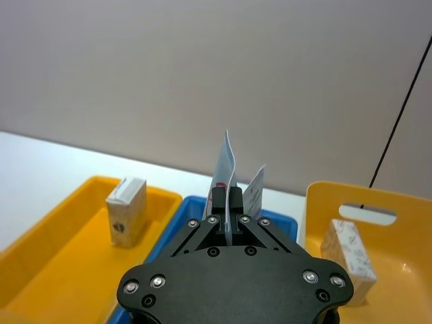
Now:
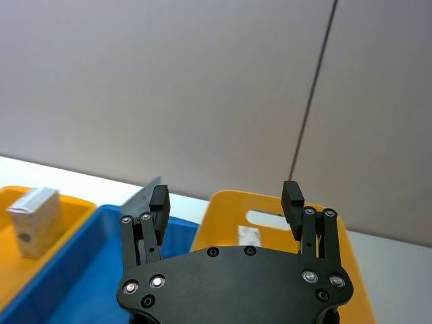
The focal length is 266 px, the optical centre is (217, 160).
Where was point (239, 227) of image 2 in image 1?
[334, 221]
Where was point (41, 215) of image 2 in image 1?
[133, 206]
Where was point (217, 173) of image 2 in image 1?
[296, 161]
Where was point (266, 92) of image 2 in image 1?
[364, 72]
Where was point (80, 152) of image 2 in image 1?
[150, 141]
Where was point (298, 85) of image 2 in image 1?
[406, 61]
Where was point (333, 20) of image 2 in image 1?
out of view
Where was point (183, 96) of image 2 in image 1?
[265, 79]
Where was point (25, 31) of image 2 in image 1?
[102, 17]
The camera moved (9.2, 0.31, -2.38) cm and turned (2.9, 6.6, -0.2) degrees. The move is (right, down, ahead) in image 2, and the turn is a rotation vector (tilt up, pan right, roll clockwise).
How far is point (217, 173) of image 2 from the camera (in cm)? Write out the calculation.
In image 1: (296, 161)
Lens distortion: small
Without the rotation = (296, 161) rotated by (-2.9, -6.6, 0.2) degrees = (264, 175)
Parallax in x = 264 − 217 = 47 px
Pixels from centre = 264 − 217 = 47 px
Depth = (focal length × move right − pixels from centre × move ahead) ÷ parallax = (266 × 9.2 − 47 × (-2.38)) ÷ 47 = (2447.2 − (-111.86)) ÷ 47 = 2559.06 ÷ 47 = 54.4 cm
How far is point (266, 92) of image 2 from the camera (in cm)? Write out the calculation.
In image 1: (364, 72)
Lens distortion: small
Without the rotation = (364, 72) rotated by (-2.9, -6.6, 0.2) degrees = (325, 91)
Parallax in x = 325 − 266 = 59 px
Pixels from centre = 325 − 217 = 108 px
Depth = (focal length × move right − pixels from centre × move ahead) ÷ parallax = (266 × 9.2 − 108 × (-2.38)) ÷ 59 = (2447.2 − (-257.04)) ÷ 59 = 2704.24 ÷ 59 = 45.8 cm
